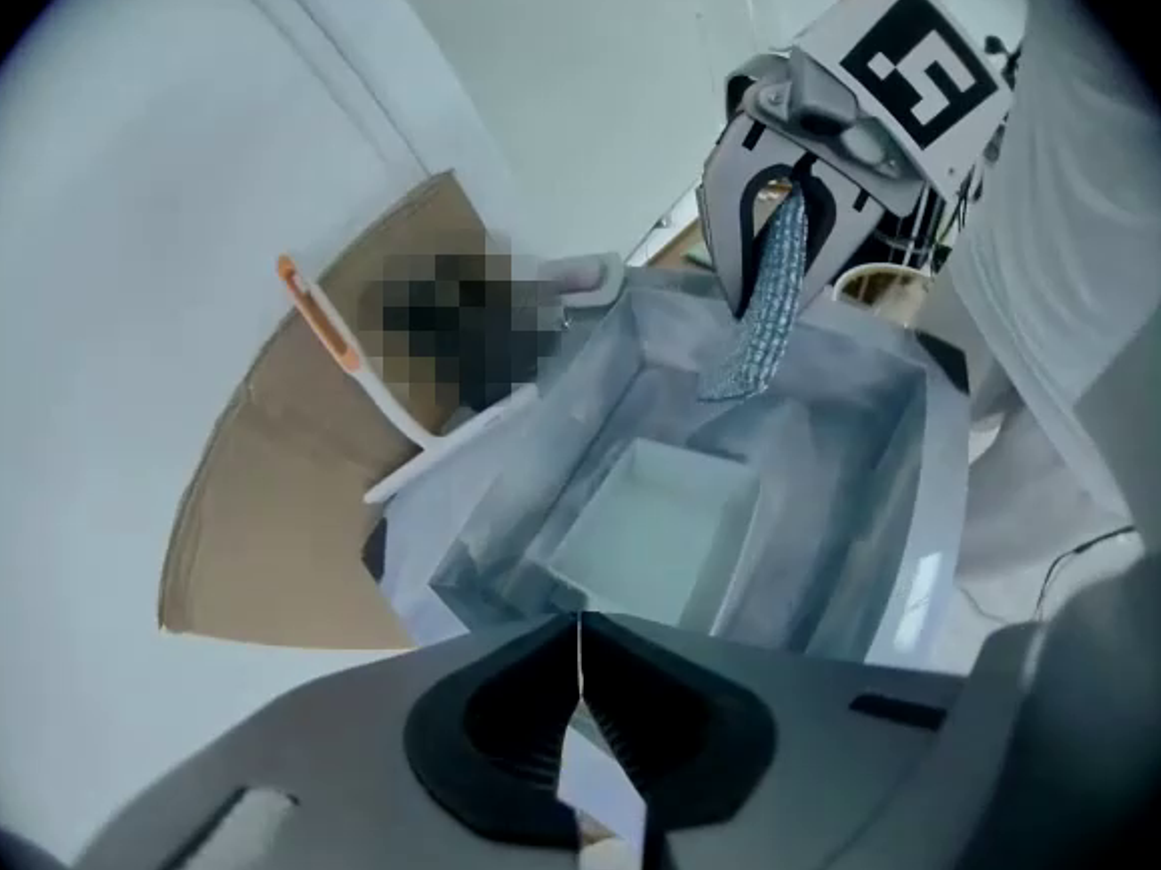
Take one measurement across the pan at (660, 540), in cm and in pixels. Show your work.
Real size ≈ 16.5 cm
Edges: (586, 507), (736, 564)
Apparent size = √((736 - 586)² + (564 - 507)²) = 160 px
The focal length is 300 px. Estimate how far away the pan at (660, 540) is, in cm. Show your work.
Depth = focal length × real size / apparent size = 300 × 16.5 / 160 = 30.9 cm
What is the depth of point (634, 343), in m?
0.402
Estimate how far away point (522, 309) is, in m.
0.304
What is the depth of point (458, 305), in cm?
26.6
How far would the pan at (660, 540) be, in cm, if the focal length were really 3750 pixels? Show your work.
Depth = focal length × real size / apparent size = 3750 × 16.5 / 160 = 386.7 cm
